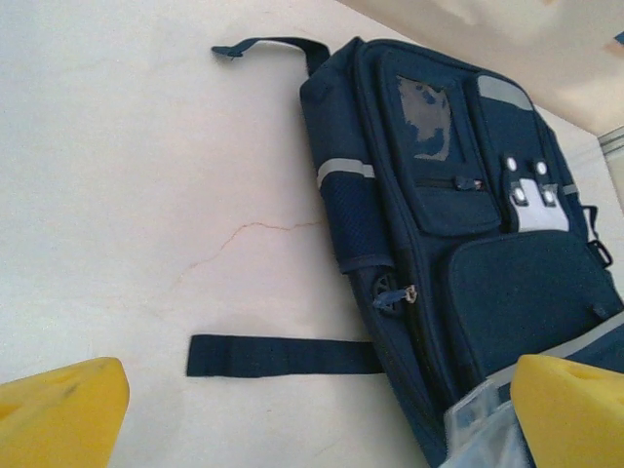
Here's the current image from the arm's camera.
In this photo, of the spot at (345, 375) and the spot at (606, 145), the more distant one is the spot at (606, 145).
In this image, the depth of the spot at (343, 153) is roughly 29.4 cm.
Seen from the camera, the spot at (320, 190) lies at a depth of 30.3 cm.
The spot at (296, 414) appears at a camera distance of 26.0 cm.
